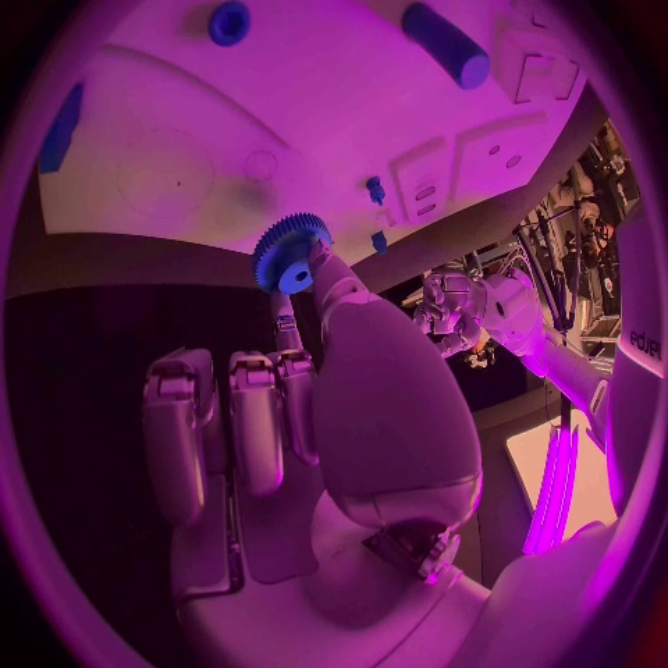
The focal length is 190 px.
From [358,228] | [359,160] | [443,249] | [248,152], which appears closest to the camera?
[248,152]

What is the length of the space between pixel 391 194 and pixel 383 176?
33mm

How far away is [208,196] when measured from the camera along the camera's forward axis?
102mm

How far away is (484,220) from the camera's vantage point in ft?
0.931

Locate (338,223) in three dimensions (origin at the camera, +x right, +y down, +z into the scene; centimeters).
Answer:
(1.1, -10.1, 20.0)

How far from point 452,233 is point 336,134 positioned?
0.347 metres

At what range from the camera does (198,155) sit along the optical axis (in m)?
0.072

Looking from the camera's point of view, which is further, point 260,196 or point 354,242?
point 354,242

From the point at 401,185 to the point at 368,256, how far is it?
0.554 feet

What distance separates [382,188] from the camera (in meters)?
0.143

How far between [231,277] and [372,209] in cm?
19.2

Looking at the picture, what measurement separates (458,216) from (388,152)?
0.731 ft

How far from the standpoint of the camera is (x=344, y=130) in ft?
0.301

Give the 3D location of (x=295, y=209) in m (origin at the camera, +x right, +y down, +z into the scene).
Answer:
(-0.031, -0.091, 0.155)

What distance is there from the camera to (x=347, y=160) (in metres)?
0.119

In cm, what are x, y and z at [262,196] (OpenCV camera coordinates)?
(-5.3, -8.6, 12.6)

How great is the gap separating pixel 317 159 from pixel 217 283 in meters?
0.191

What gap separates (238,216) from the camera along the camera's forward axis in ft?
0.442

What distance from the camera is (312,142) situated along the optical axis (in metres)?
0.095

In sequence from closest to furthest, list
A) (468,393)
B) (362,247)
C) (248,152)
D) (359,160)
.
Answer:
(248,152) → (359,160) → (362,247) → (468,393)

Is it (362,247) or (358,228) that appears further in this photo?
(362,247)

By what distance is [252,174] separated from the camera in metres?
0.104
